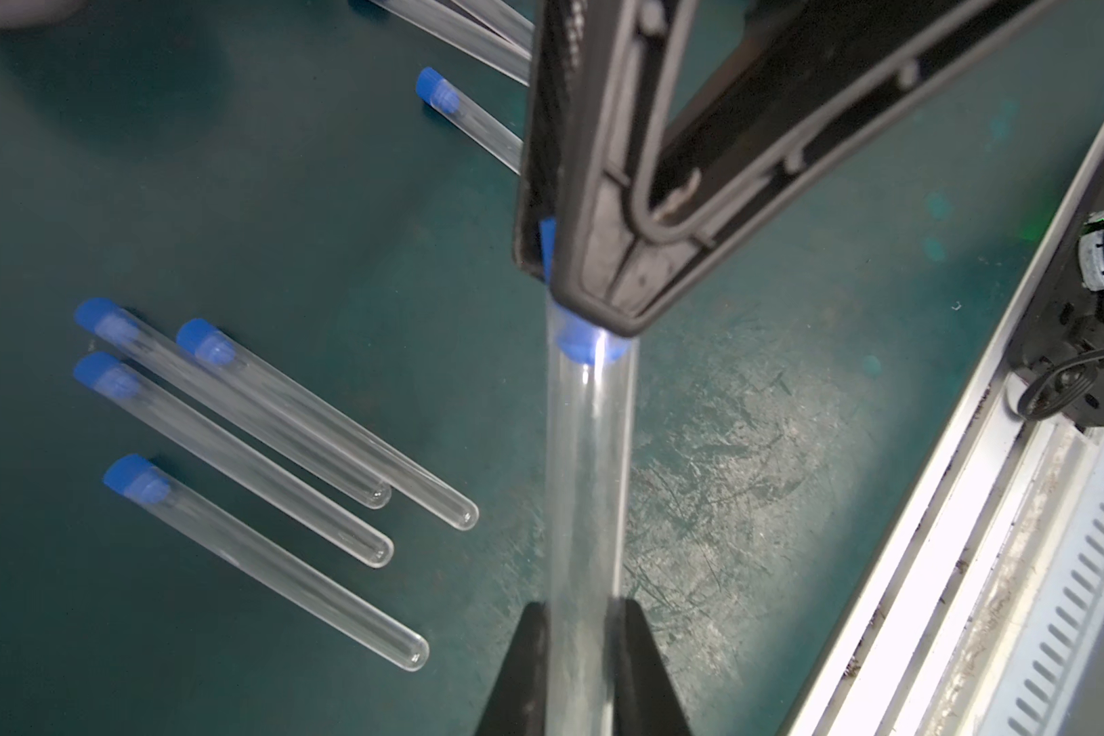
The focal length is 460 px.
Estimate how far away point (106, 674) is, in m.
0.195
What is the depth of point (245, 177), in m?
0.231
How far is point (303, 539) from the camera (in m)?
0.212
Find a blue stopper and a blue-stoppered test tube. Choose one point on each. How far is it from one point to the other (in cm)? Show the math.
Blue stopper: at (133, 476), depth: about 20.6 cm
Blue-stoppered test tube: at (101, 371), depth: about 20.9 cm
Gap across the image: about 4.8 cm
Depth gap = 20.9 - 20.6 = 0.3 cm
Total distance = sqrt(gap across the image^2 + depth gap^2) = sqrt(4.8^2 + 0.3^2) = 4.8 cm
